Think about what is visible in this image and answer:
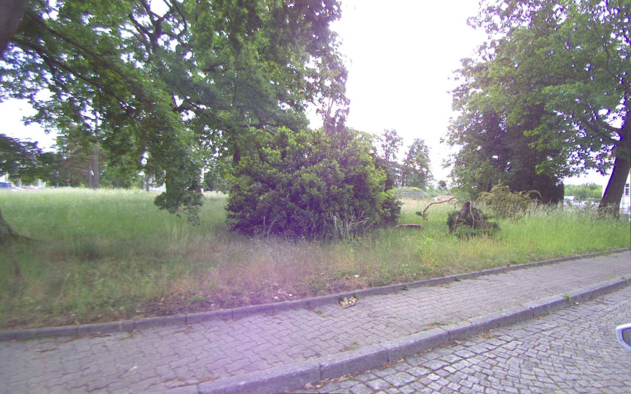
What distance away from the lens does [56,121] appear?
327 inches

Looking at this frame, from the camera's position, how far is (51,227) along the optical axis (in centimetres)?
782

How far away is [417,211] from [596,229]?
17.7 ft

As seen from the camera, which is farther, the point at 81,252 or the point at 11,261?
the point at 81,252

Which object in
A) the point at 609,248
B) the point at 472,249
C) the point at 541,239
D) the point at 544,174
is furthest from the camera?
the point at 544,174

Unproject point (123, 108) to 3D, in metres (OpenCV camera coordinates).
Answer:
(-4.43, -2.00, 7.37)

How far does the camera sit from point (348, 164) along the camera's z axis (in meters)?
10.6

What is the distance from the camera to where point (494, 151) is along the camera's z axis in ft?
96.8

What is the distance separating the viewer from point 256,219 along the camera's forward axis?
35.9 feet

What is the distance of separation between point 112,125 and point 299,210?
524 cm

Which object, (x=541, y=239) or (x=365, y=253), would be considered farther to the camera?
(x=541, y=239)

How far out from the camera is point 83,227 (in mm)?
8790

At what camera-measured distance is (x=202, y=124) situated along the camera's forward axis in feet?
39.1

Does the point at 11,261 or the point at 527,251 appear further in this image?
the point at 527,251

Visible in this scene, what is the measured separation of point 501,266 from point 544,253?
195cm

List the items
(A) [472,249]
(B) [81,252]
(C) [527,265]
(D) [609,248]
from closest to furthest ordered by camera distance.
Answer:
1. (B) [81,252]
2. (C) [527,265]
3. (A) [472,249]
4. (D) [609,248]

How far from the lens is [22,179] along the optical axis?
708 centimetres

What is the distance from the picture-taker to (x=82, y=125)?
834 cm

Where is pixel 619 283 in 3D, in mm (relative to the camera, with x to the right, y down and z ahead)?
(5540, 1496, 5955)

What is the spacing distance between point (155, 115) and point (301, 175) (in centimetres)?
413

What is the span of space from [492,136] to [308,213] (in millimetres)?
23221

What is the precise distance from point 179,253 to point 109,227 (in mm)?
3780

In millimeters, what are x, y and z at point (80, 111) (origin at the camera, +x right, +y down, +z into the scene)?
(-6210, -2208, 8448)
